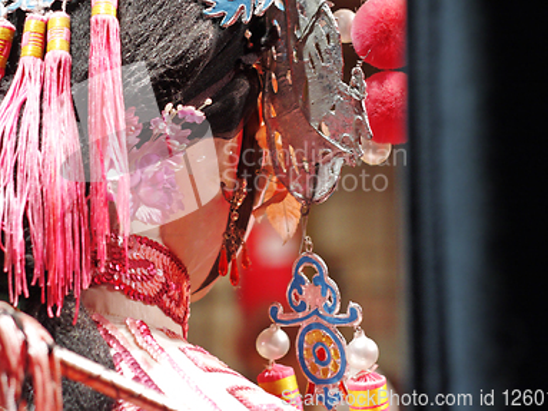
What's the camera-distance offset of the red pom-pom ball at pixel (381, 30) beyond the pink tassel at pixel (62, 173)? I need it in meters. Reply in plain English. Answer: The red pom-pom ball at pixel (381, 30) is farther by 0.114 metres.
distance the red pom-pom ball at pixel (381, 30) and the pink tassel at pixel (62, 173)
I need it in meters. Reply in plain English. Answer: Around 0.220 metres.
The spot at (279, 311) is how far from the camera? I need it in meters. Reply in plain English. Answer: 0.734 metres or so.
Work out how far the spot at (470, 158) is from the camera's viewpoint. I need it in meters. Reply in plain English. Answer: Its depth is about 0.316 metres.
